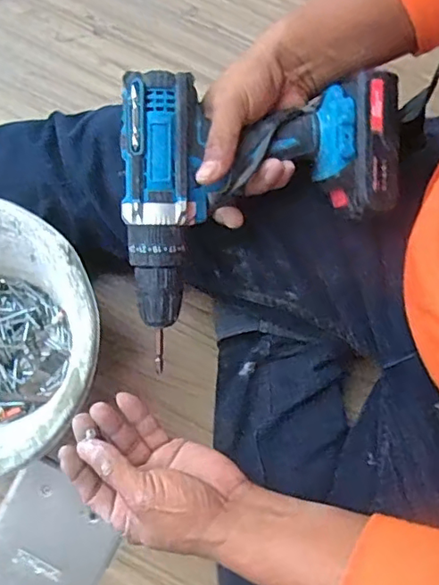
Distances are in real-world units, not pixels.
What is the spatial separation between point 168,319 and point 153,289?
0.094ft

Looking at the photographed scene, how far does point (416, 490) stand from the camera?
455 millimetres

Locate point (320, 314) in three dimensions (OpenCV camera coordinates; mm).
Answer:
(91, 19, 518)

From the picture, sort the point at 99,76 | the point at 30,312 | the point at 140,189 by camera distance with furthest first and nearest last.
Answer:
the point at 99,76 → the point at 30,312 → the point at 140,189

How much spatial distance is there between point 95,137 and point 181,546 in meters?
0.348

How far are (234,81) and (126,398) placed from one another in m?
0.256

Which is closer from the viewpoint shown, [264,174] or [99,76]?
[264,174]

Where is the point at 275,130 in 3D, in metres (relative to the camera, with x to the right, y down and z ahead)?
(0.041, -0.123, 0.421)

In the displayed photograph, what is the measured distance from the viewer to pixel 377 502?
47.6cm

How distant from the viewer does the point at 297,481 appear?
0.518 metres

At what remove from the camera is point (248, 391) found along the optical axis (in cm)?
56.2

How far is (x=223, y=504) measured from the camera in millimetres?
388

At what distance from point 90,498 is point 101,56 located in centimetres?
52.8

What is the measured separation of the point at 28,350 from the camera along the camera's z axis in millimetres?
599

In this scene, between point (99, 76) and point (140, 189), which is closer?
point (140, 189)

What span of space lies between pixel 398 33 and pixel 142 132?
8.43 inches

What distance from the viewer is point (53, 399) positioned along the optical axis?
0.579 m

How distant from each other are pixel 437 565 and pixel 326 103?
1.071 feet

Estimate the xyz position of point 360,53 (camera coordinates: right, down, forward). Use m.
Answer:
(0.108, -0.187, 0.438)

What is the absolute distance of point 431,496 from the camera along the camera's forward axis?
444 mm

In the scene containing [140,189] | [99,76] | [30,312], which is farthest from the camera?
[99,76]

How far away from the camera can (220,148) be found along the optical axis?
397mm
